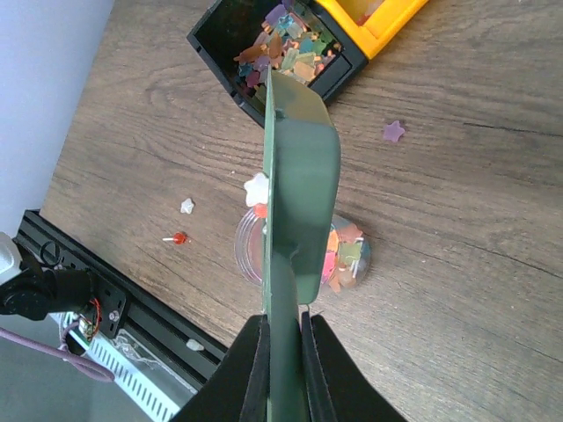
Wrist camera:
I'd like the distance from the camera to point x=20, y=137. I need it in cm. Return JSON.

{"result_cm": 66.2}

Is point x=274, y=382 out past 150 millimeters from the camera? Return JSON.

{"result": false}

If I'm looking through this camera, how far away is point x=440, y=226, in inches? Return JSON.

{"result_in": 11.9}

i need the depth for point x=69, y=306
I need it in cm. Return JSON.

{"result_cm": 49.5}

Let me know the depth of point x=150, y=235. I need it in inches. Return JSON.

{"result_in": 19.5}

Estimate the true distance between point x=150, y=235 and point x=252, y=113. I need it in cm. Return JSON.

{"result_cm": 25.5}

